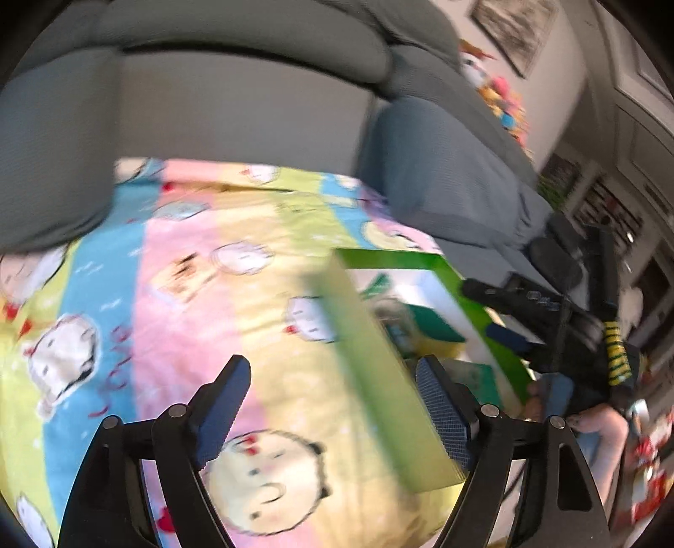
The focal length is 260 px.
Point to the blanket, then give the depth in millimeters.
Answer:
(190, 295), 249 millimeters

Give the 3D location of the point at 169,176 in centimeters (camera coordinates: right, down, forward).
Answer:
(-33.5, -22.6, 41.4)

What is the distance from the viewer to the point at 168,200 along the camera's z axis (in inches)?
16.27

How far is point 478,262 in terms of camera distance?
69.0cm

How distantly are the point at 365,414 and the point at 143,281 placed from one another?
0.979 feet

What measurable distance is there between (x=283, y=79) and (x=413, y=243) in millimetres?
490

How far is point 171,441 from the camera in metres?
0.05

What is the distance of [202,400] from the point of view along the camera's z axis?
75mm

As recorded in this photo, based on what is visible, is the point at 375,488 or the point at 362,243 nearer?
the point at 375,488

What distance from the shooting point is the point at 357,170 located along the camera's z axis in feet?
2.17

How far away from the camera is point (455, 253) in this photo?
64.4 cm

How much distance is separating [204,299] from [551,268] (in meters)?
1.52

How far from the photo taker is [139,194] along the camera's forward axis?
0.39 meters

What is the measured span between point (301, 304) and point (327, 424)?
0.490 feet

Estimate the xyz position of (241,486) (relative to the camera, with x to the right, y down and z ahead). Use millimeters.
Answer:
(-73, 154, 149)

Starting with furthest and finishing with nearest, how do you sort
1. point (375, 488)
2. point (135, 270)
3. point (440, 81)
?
point (440, 81) → point (135, 270) → point (375, 488)

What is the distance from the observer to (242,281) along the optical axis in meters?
0.31

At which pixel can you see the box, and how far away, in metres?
(367, 329), 0.240 metres

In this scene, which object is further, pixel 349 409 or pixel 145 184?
pixel 145 184
